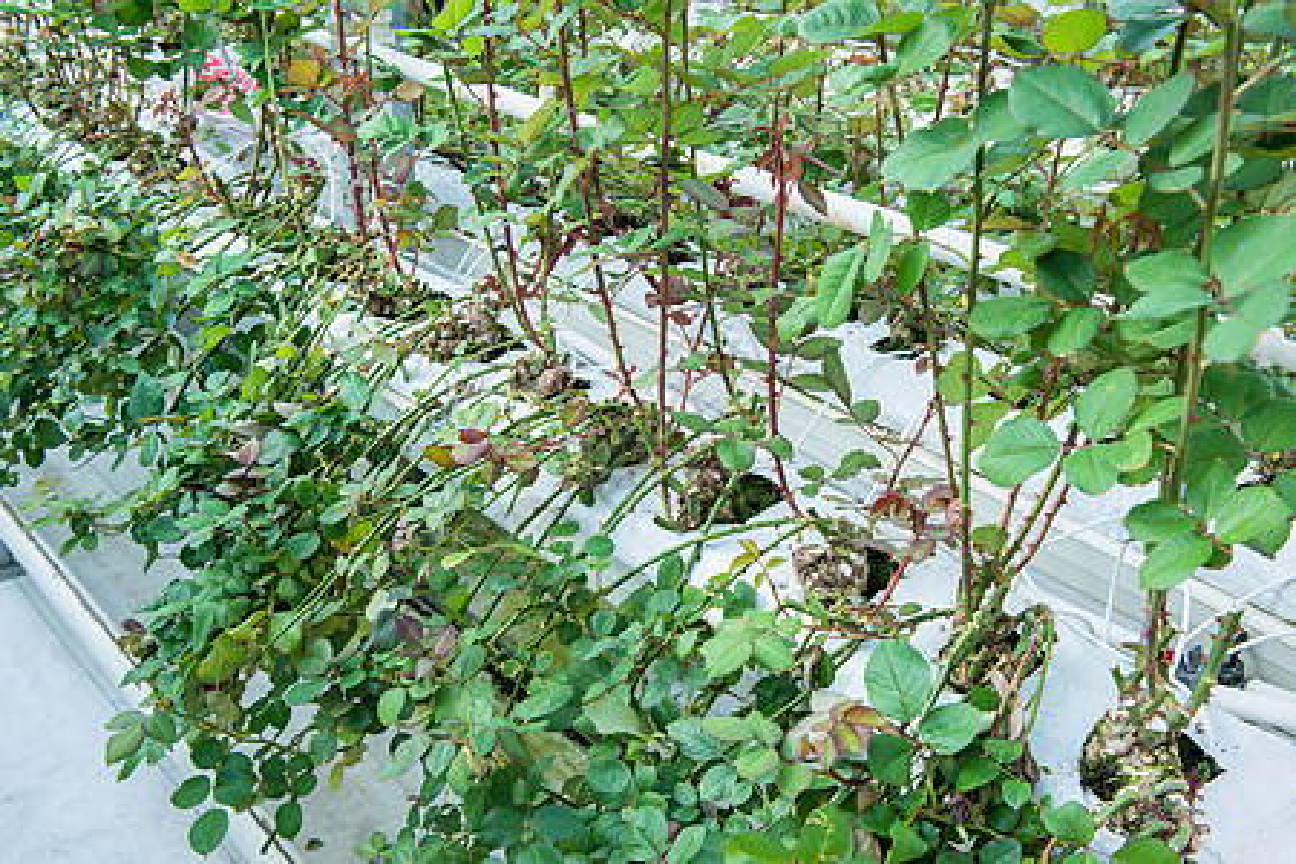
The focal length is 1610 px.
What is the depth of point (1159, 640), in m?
1.223
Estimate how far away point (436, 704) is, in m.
1.385
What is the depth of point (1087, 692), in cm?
130.7
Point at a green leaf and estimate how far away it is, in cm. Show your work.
Pixel: (1061, 102)
Opposite edges: (1009, 90), (1110, 113)
Apparent size = √((1110 - 1009)² + (113 - 90)²) = 104 px
True size ≈ 6.1 cm
Depth = focal length × true size / apparent size = 1610 × 6.1 / 104 = 94.4 cm
